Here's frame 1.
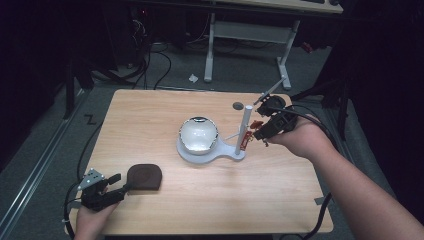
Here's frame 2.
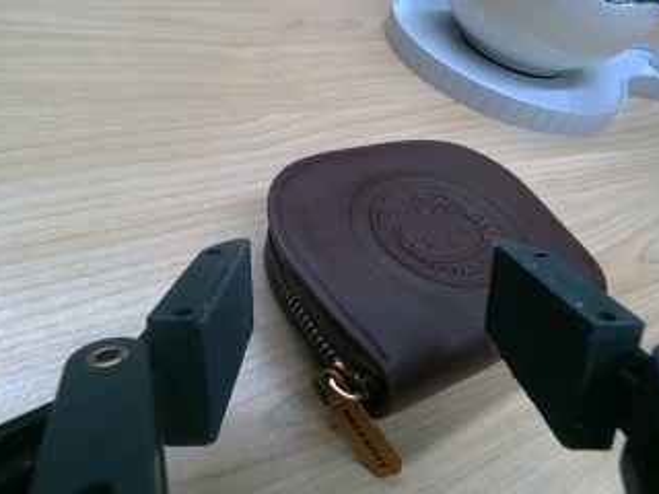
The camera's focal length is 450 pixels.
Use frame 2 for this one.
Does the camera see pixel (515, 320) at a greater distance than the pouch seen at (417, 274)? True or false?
False.
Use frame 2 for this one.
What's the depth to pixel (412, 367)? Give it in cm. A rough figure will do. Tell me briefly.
11 cm from the camera.
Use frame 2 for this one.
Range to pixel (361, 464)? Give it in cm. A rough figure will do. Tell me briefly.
Approximately 12 cm.
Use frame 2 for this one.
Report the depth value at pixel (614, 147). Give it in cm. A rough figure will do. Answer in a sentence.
That's 27 cm.
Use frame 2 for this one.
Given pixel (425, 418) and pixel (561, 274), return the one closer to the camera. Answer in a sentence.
That would be pixel (561, 274).
